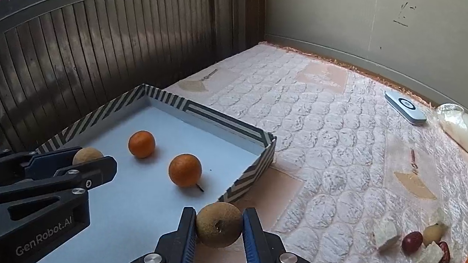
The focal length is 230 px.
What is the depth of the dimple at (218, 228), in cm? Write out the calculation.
Physical size ≈ 2.3 cm
Edge pixels: (218, 202), (218, 248)
Size in pixels = 248 − 202 = 46 px
Depth = focal length × physical size ÷ size in pixels = 230 × 2.3 ÷ 46 = 11.5 cm
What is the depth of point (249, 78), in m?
0.414
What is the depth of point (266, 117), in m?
0.321
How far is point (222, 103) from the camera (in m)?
0.350
